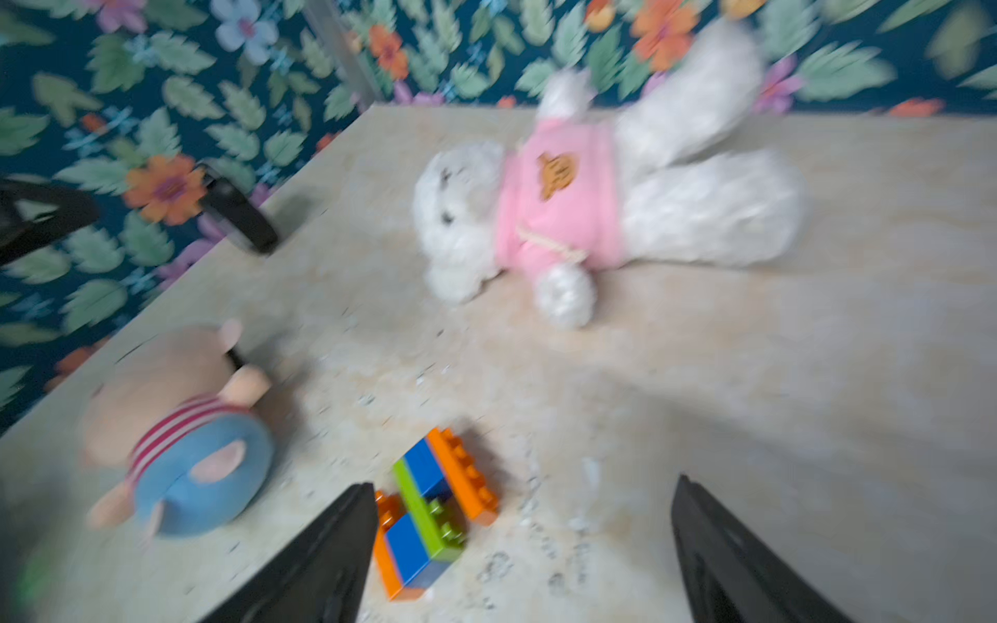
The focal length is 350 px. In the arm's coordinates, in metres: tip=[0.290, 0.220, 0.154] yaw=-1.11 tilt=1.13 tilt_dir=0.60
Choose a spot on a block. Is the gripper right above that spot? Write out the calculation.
Block: at (431, 513)
Where the gripper would land: (584, 551)
Offset right in the picture ≈ -0.085 m
Offset up in the picture ≈ 0.016 m
Picture right, in the arm's axes = (cos(yaw), sin(yaw)) = (cos(-1.11), sin(-1.11)) = (0.445, -0.896)
Picture up, in the arm's axes = (-sin(yaw), cos(yaw)) = (0.896, 0.445)
Move = offset right × picture right + offset up × picture up = -0.085 × (0.445, -0.896) + 0.016 × (0.896, 0.445) = (-0.023, 0.083) m
New position = tip + move = (0.290, 0.220) + (-0.023, 0.083) = (0.267, 0.303) m
Distance to move = √((-0.023)² + 0.083²) = 0.086 m
Lined up (within 0.02 m)? 0.086 ≥ 0.02, so no
